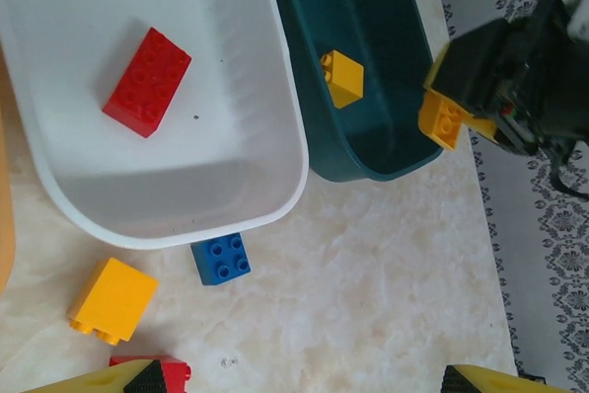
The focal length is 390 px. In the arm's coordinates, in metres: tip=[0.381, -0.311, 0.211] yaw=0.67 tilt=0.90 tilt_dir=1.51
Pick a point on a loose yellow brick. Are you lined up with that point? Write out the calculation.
Loose yellow brick: at (113, 299)
Going straight down, the gripper lands at: (117, 336)
Error right in the picture ~ -0.004 m
Error up in the picture ~ 0.020 m
Picture right, in the arm's axes = (cos(yaw), sin(yaw)) = (cos(0.67), sin(0.67)) = (0.784, 0.621)
Picture up, in the arm's axes = (-sin(yaw), cos(yaw)) = (-0.621, 0.784)
Move = error right * picture right + error up * picture up = -0.004 * (0.784, 0.621) + 0.020 * (-0.621, 0.784) = (-0.016, 0.013) m
Target = tip + move = (0.381, -0.311) + (-0.016, 0.013) = (0.365, -0.298) m
Distance to move = sqrt((-0.016)**2 + 0.013**2) = 0.021 m
Lined up (within 0.02 m)? 0.021 >= 0.02, so no
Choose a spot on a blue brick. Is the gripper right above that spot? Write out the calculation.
Blue brick: at (220, 258)
Going straight down, the gripper lands at: (117, 336)
Error right in the picture ~ 0.067 m
Error up in the picture ~ 0.049 m
Picture right, in the arm's axes = (cos(yaw), sin(yaw)) = (cos(0.67), sin(0.67)) = (0.784, 0.621)
Picture up, in the arm's axes = (-sin(yaw), cos(yaw)) = (-0.621, 0.784)
Move = error right * picture right + error up * picture up = 0.067 * (0.784, 0.621) + 0.049 * (-0.621, 0.784) = (0.022, 0.080) m
Target = tip + move = (0.381, -0.311) + (0.022, 0.080) = (0.403, -0.231) m
Distance to move = sqrt(0.022**2 + 0.080**2) = 0.083 m
Lined up (within 0.02 m)? 0.083 >= 0.02, so no
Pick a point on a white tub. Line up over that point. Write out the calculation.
White tub: at (288, 189)
Going straight down, the gripper lands at: (117, 336)
Error right in the picture ~ 0.096 m
Error up in the picture ~ 0.097 m
Picture right, in the arm's axes = (cos(yaw), sin(yaw)) = (cos(0.67), sin(0.67)) = (0.784, 0.621)
Picture up, in the arm's axes = (-sin(yaw), cos(yaw)) = (-0.621, 0.784)
Move = error right * picture right + error up * picture up = 0.096 * (0.784, 0.621) + 0.097 * (-0.621, 0.784) = (0.015, 0.136) m
Target = tip + move = (0.381, -0.311) + (0.015, 0.136) = (0.396, -0.175) m
Distance to move = sqrt(0.015**2 + 0.136**2) = 0.137 m
Lined up before the move (within 0.02 m)? 0.137 >= 0.02, so no
